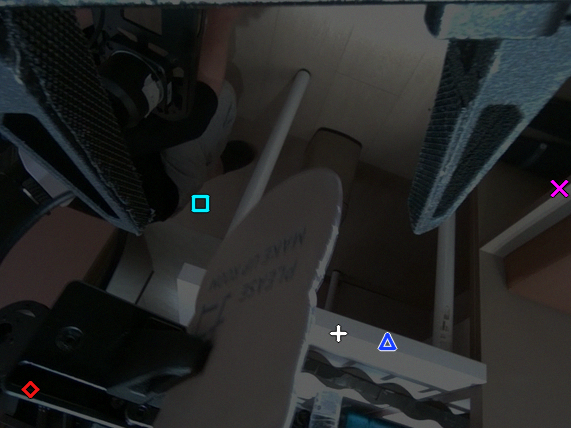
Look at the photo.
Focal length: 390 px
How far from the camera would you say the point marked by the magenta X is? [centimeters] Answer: 65.9 cm.
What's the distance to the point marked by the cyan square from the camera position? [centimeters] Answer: I'd say 186.5 cm.
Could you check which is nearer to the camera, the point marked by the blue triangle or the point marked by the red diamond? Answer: Looks like the point marked by the red diamond.
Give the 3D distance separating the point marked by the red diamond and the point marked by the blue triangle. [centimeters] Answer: Roughly 60.3 cm.
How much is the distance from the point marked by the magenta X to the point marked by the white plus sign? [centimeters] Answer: It's about 47.7 cm.
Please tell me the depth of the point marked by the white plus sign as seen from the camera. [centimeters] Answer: Somewhere near 66.2 cm.
